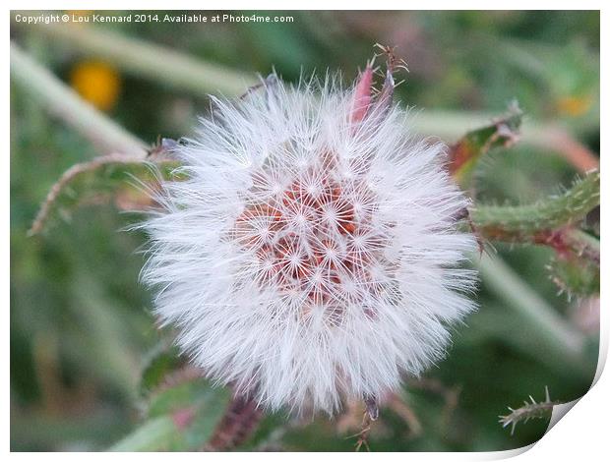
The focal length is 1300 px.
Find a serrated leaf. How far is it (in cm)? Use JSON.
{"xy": [102, 186], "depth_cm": 15.6}
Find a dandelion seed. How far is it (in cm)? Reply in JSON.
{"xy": [312, 245], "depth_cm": 13.9}
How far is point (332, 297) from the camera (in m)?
0.14
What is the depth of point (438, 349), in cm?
13.9
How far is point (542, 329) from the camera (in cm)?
19.0
